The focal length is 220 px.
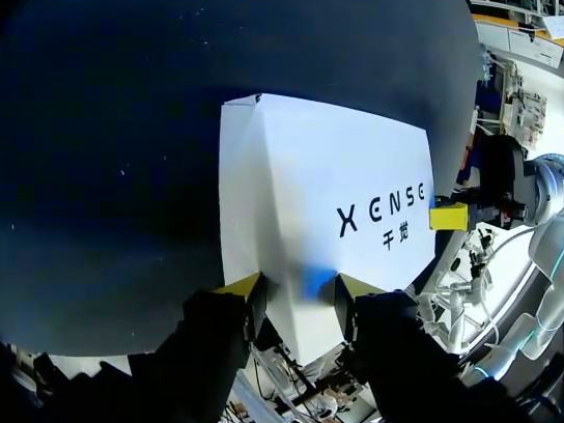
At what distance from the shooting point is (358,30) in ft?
0.42

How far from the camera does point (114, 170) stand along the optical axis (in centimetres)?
9.5

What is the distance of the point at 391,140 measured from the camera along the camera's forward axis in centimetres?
13.3

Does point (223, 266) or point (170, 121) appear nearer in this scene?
point (170, 121)

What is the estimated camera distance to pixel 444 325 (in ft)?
3.87

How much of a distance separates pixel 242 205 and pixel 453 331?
1545 millimetres

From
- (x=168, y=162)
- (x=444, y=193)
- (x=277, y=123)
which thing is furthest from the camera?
(x=444, y=193)

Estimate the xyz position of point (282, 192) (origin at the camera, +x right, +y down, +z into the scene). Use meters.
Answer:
(0.000, -0.008, 0.088)

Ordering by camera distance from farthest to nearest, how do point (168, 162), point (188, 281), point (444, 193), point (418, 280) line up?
point (418, 280)
point (444, 193)
point (188, 281)
point (168, 162)

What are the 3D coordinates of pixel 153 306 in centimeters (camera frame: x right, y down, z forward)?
(-10.6, 7.9, 14.5)

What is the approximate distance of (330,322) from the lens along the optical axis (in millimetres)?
111

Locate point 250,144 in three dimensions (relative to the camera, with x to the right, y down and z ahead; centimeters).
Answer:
(-1.4, -2.9, 9.2)

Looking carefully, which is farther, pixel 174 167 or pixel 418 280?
pixel 418 280

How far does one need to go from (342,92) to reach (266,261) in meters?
0.14

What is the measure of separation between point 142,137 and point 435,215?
260 mm

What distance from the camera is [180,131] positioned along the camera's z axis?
0.354ft

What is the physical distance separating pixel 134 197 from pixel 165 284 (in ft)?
0.24

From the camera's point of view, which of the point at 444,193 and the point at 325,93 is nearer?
the point at 325,93

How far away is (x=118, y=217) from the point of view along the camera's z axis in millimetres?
106

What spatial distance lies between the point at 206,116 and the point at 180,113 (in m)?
0.02

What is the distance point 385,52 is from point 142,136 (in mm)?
217

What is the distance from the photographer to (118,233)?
110mm

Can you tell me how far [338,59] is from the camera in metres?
0.14
